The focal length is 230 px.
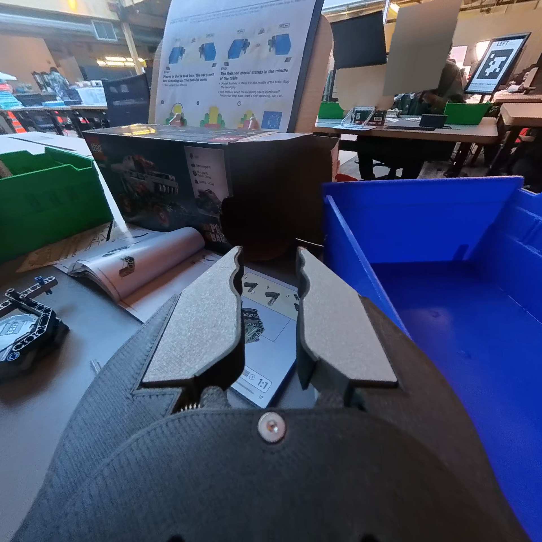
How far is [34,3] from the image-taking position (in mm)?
4415

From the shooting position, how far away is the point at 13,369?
182 millimetres

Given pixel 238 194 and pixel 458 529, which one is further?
pixel 238 194

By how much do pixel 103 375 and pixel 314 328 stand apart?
0.064 meters

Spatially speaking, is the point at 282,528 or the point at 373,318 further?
the point at 373,318

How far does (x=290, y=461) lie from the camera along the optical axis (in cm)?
4.5

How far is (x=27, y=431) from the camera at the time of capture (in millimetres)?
160

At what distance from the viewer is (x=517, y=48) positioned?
144.3cm

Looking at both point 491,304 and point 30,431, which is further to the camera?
point 491,304

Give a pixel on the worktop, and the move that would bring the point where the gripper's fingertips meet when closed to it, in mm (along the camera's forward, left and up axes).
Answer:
[96,328], offset (75, 174, -72)

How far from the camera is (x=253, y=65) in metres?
0.340

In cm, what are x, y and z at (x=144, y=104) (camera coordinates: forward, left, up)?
(138.5, 76.7, 101.7)

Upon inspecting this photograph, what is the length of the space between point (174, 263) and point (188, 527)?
0.280 m

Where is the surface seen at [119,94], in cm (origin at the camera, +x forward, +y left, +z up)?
(147.7, 98.2, 114.5)

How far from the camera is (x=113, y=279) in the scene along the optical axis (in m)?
0.236

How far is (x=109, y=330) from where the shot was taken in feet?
0.741

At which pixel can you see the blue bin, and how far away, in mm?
(439, 223), 262 mm

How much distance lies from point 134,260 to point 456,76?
258.2 cm

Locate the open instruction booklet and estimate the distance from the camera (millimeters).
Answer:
(152, 272), 266 millimeters

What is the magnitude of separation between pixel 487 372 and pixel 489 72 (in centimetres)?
243.7
